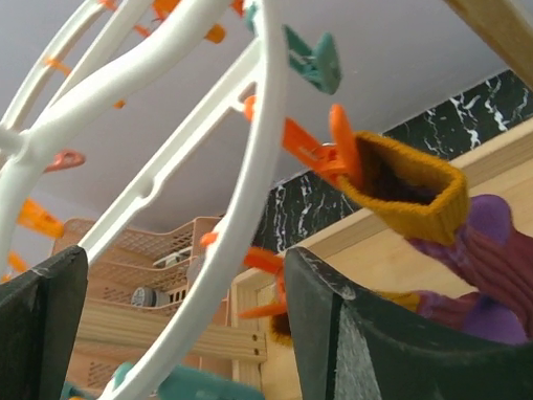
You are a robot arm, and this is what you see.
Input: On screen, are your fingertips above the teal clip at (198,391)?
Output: Yes.
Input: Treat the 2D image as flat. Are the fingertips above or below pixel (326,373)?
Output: Above.
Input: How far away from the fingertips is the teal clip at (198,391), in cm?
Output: Approx. 12 centimetres.
